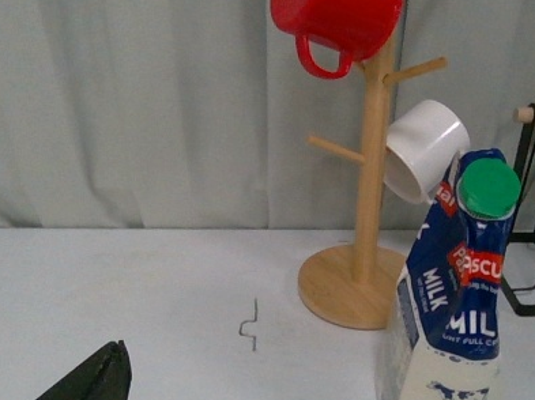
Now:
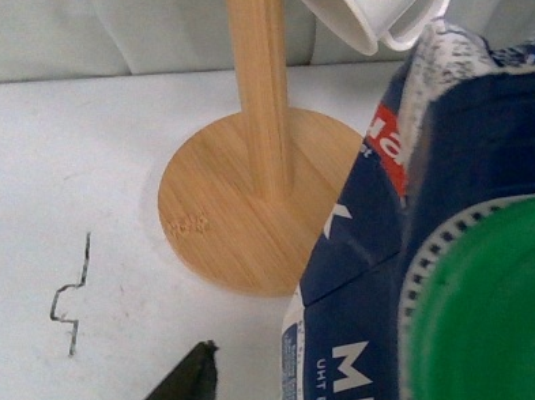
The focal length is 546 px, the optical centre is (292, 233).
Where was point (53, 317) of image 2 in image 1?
[241, 334]
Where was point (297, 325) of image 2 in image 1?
[405, 277]
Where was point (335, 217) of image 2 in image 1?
[423, 229]
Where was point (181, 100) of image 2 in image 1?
[300, 241]
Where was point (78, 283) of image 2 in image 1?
[253, 320]
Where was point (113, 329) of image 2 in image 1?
[277, 341]
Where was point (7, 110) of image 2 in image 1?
[197, 241]
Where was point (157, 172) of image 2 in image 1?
[291, 273]
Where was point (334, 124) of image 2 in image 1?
[393, 253]
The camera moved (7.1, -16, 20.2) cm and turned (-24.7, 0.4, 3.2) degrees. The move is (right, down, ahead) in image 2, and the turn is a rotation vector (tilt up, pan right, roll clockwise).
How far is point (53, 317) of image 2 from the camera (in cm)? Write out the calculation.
Match in image 1: (241, 334)
Lens distortion: small
With the camera's turn undone = (241, 334) rotated by (24.7, -0.4, -3.2) degrees = (235, 98)
Disparity in y = 98 - 317 = -219 px
Pixels from centre = 98 - 233 = -135 px
Depth = (focal length * move down - pixels from centre * move ahead) / disparity = (546 * (-16) - (-135) * 20.2) / (-219) = (-8736 - (-2727)) / (-219) = -6009 / (-219) = 27.4 cm
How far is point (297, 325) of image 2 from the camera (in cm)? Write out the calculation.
Match in image 1: (405, 277)
Lens distortion: small
With the camera's turn undone = (405, 277) rotated by (24.7, -0.4, -3.2) degrees = (404, 27)
Disparity in y = 27 - 325 = -298 px
Pixels from centre = 27 - 233 = -206 px
Depth = (focal length * move down - pixels from centre * move ahead) / disparity = (546 * (-16) - (-206) * 20.2) / (-298) = (-8736 - (-4161.2)) / (-298) = -4574.8 / (-298) = 15.4 cm
